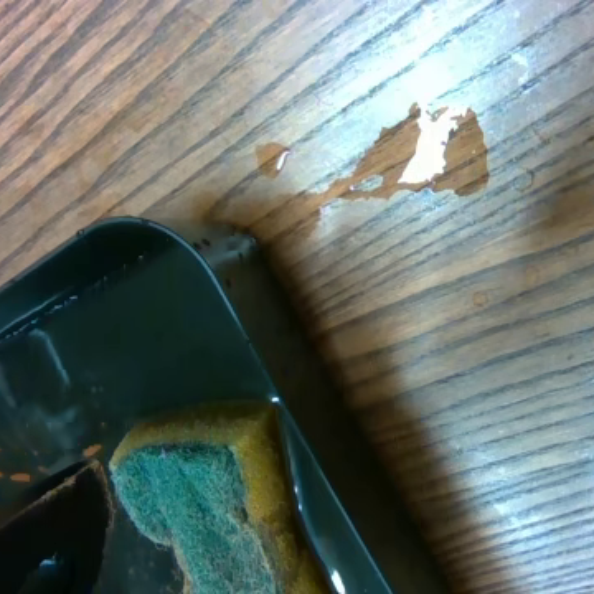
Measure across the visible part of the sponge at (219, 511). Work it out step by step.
True size ≈ 4.7 cm
Opposite edges: (145, 534), (288, 491)
Size in pixels = √((288 − 145)² + (534 − 491)²) = 149 px
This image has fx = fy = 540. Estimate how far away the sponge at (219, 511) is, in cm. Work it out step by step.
Depth = focal length × true size / size in pixels = 540 × 4.7 / 149 = 17.0 cm
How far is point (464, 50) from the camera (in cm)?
13.9
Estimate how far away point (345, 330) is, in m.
0.17
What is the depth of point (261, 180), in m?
0.16
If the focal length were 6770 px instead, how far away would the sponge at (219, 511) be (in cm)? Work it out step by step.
Depth = focal length × true size / size in pixels = 6770 × 4.7 / 149 = 213.6 cm
